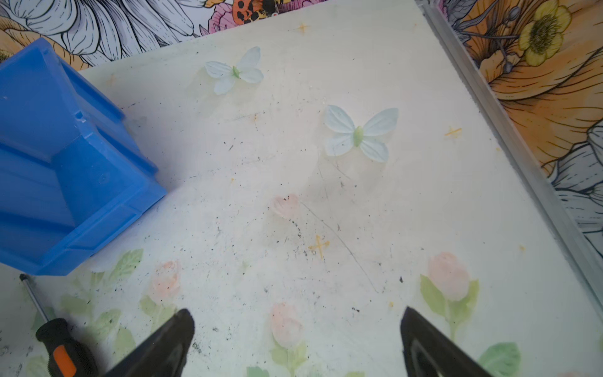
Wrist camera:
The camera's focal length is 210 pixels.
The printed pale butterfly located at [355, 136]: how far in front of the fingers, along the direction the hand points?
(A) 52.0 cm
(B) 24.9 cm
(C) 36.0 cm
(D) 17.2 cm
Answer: (B) 24.9 cm
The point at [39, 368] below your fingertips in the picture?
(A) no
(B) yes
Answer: (B) yes
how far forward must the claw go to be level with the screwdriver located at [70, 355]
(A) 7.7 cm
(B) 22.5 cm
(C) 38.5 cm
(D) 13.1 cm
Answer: (A) 7.7 cm
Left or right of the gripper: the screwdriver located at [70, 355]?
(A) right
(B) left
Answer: (B) left
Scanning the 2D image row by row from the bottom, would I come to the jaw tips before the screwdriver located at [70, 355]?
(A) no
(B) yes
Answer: (A) no
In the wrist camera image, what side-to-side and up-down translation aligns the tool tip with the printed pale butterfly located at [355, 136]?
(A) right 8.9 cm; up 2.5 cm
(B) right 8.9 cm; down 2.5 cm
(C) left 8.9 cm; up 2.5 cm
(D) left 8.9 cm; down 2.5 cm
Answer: (A) right 8.9 cm; up 2.5 cm
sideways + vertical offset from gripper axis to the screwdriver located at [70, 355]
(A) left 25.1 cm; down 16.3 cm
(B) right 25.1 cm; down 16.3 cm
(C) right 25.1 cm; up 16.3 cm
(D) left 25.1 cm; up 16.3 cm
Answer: (A) left 25.1 cm; down 16.3 cm
